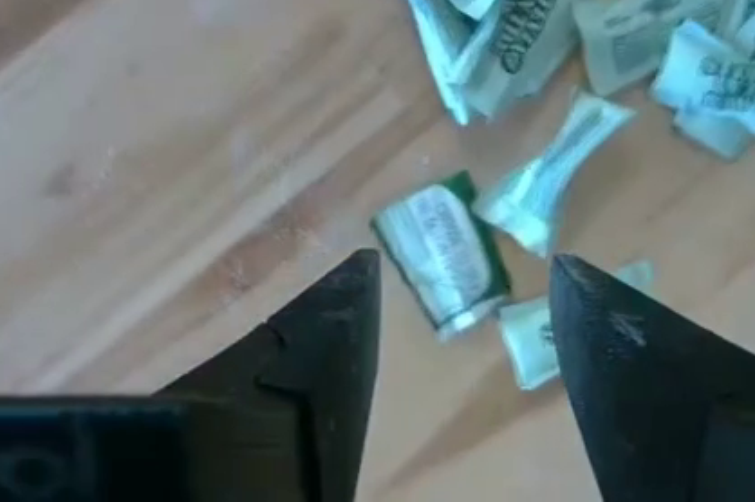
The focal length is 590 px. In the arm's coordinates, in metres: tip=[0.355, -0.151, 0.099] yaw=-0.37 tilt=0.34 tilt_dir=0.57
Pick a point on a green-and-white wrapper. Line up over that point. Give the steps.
Green-and-white wrapper: at (517, 206)
Where the gripper would land: (394, 217)
Gap right in the picture ≈ 0.042 m
Gap up in the picture ≈ 0.003 m
Picture right, in the arm's axes = (cos(yaw), sin(yaw)) = (cos(-0.37), sin(-0.37)) = (0.932, -0.362)
Picture up, in the arm's axes = (-sin(yaw), cos(yaw)) = (0.362, 0.932)
Move = gap right * picture right + gap up * picture up = 0.042 * (0.932, -0.362) + 0.003 * (0.362, 0.932) = (0.040, -0.012) m
New position = tip + move = (0.355, -0.151) + (0.040, -0.012) = (0.395, -0.163) m
Length of the move = sqrt(0.040^2 + (-0.012)^2) = 0.042 m
Lined up before moving (within 0.02 m)? 0.042 >= 0.02, so no
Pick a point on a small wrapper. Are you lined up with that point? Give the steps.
Small wrapper: at (438, 241)
Where the gripper would land: (394, 217)
Gap right in the picture ≈ 0.015 m
Gap up in the picture ≈ -0.008 m
Picture right, in the arm's axes = (cos(yaw), sin(yaw)) = (cos(-0.37), sin(-0.37)) = (0.932, -0.362)
Picture up, in the arm's axes = (-sin(yaw), cos(yaw)) = (0.362, 0.932)
Move = gap right * picture right + gap up * picture up = 0.015 * (0.932, -0.362) + (-0.008) * (0.362, 0.932) = (0.011, -0.013) m
New position = tip + move = (0.355, -0.151) + (0.011, -0.013) = (0.366, -0.164) m
Length of the move = sqrt(0.011^2 + (-0.013)^2) = 0.017 m
Lined up (within 0.02 m)? 0.017 < 0.02, so yes
